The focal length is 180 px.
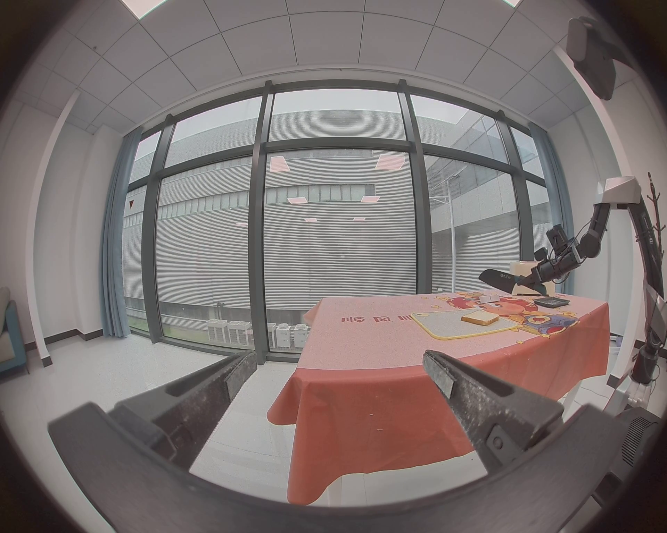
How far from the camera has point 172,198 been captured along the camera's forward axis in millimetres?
1576

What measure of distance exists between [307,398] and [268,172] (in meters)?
1.840

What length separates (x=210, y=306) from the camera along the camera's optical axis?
63.77 inches

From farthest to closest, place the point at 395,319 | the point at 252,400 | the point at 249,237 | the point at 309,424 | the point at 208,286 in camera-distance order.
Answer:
the point at 208,286 → the point at 249,237 → the point at 252,400 → the point at 395,319 → the point at 309,424

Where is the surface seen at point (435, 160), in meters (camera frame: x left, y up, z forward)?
(-1.037, 1.069, 1.517)

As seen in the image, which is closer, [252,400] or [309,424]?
[309,424]

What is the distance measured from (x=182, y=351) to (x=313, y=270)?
1.738 metres

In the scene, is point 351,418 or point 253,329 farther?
point 253,329

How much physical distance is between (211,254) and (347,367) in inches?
72.22

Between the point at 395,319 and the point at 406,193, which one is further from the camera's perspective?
the point at 406,193

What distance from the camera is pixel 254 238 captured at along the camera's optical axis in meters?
1.460

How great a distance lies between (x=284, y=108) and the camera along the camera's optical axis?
1.545 metres

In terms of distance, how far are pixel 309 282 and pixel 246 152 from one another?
4.569 feet

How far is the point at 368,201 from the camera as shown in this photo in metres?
1.575

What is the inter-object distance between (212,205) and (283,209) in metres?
0.774

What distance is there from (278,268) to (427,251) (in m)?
1.317

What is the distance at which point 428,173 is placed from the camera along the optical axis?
1518 millimetres

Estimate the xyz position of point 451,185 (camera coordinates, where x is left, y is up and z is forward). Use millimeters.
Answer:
(-1185, 810, 1516)

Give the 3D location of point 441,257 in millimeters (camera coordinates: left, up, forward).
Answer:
(-1011, 83, 1533)

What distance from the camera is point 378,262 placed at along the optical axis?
159.1 cm

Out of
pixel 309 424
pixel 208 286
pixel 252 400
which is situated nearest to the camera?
pixel 309 424

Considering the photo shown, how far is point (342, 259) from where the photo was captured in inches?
62.88

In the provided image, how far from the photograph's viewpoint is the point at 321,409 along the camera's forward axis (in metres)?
0.221
